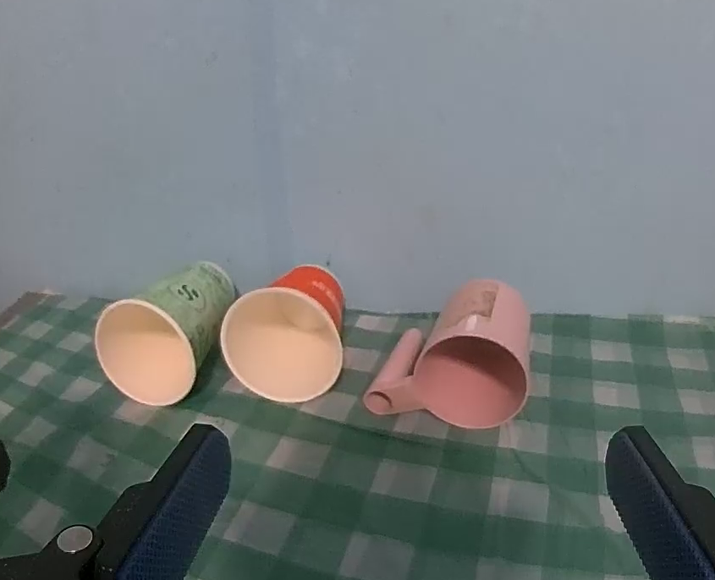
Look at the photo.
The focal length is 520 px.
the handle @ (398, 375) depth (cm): 36.8
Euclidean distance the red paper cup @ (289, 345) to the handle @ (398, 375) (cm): 9.8
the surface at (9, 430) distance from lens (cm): 34.7
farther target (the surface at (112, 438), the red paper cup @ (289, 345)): red paper cup @ (289, 345)
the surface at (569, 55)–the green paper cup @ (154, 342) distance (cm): 40.3
